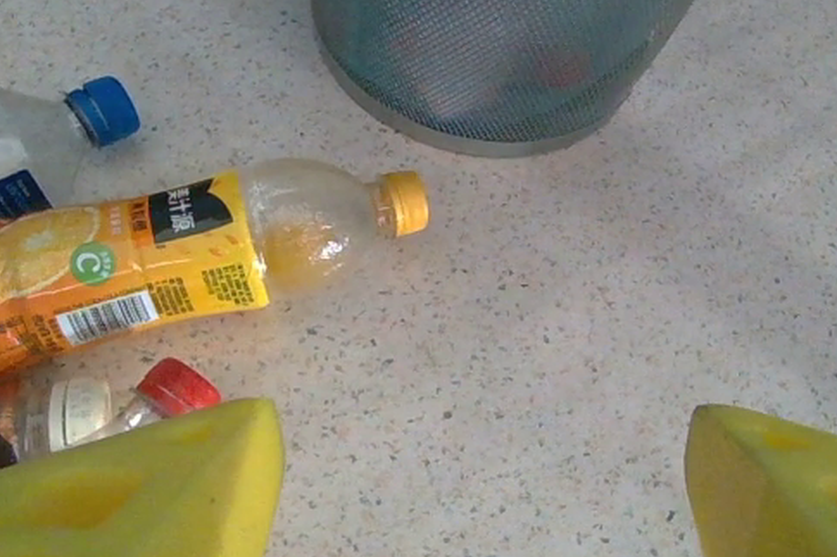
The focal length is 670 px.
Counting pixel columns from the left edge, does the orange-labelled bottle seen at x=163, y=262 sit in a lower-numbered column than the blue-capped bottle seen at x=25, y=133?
no
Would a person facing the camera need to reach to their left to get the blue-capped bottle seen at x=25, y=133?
no
